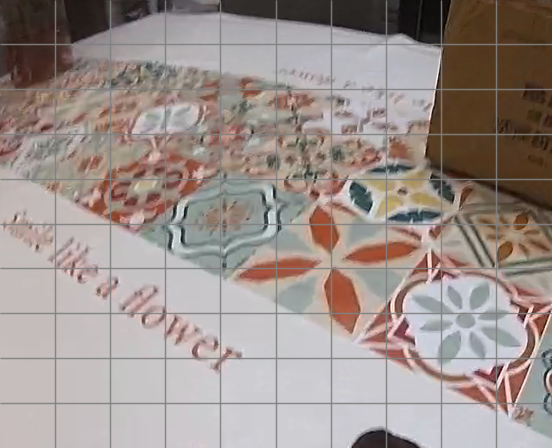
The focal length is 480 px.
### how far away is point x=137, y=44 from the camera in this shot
~0.829 metres

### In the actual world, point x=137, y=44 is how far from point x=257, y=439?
~0.806 metres

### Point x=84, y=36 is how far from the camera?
~2.050 metres

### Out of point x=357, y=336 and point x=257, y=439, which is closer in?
Point x=257, y=439

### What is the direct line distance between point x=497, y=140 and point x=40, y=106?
~0.592 metres

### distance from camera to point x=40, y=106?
~0.624 metres

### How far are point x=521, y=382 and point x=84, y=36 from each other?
~2.344 metres

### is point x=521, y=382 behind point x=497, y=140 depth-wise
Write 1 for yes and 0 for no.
0

